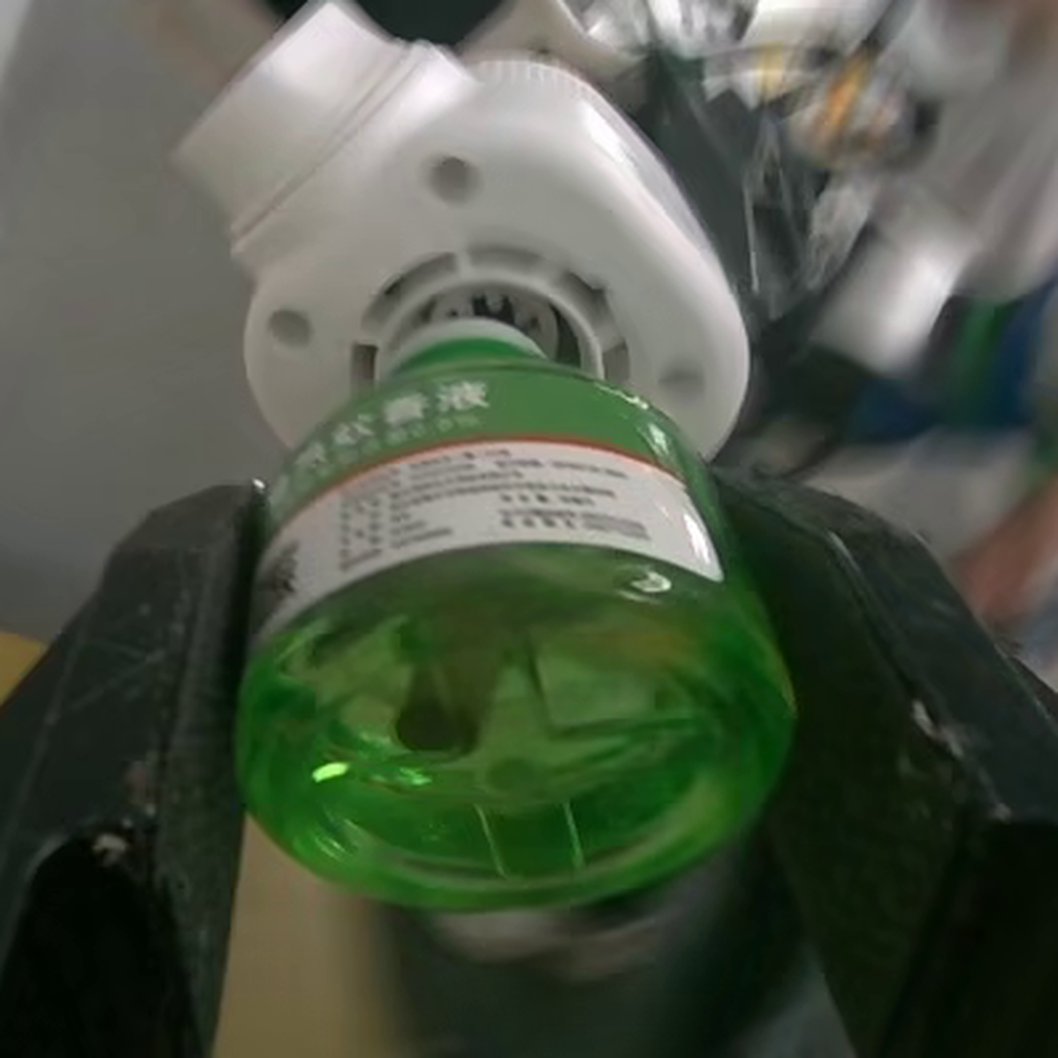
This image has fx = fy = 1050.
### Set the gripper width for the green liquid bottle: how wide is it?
4.4 centimetres

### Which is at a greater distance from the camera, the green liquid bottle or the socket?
The socket

